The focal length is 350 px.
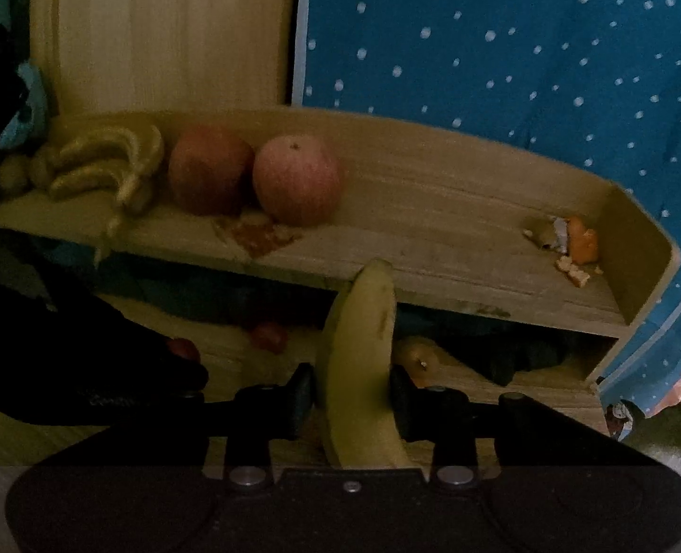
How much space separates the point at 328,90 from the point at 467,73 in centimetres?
10.9

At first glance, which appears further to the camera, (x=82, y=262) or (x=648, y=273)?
(x=82, y=262)

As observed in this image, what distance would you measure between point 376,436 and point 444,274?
130 mm

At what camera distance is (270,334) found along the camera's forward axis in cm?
23.6

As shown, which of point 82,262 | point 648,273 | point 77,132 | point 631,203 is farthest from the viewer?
point 77,132

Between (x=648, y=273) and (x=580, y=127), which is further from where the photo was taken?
(x=580, y=127)

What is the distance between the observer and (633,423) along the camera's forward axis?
1.069 feet

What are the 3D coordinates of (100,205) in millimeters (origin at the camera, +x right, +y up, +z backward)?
(-212, 64, -257)

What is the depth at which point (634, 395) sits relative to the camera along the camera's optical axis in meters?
0.317

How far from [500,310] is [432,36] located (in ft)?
0.655

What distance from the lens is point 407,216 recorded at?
26.9 centimetres

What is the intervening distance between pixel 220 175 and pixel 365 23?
0.155m

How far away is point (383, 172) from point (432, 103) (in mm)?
69

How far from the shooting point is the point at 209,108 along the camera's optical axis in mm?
261

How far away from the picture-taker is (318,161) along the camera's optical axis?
22.2cm

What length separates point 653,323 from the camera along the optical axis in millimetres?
266

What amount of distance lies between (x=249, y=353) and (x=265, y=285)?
5.1 centimetres

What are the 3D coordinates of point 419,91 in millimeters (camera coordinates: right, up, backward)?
(59, 142, -240)

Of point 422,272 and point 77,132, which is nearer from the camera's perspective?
point 422,272

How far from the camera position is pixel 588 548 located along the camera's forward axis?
0.097 feet

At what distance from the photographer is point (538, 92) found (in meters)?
0.219

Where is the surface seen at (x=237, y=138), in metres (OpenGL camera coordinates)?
(-0.076, 0.102, -0.240)

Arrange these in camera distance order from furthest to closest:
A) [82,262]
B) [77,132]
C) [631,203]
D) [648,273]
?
[77,132]
[82,262]
[631,203]
[648,273]
